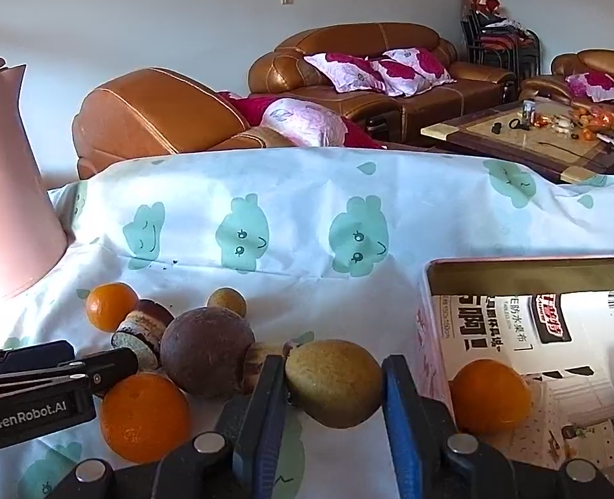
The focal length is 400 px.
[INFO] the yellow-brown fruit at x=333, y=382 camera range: 10 cm
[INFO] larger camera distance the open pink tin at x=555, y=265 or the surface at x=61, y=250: the surface at x=61, y=250
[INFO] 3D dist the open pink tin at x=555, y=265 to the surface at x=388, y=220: 12 cm
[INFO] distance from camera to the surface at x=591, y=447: 14 cm
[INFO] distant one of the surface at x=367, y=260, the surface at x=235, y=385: the surface at x=367, y=260
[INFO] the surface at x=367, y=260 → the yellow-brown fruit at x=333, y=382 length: 19 cm
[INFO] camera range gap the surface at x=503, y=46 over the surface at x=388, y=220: 287 cm
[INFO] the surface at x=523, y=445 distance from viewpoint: 16 cm
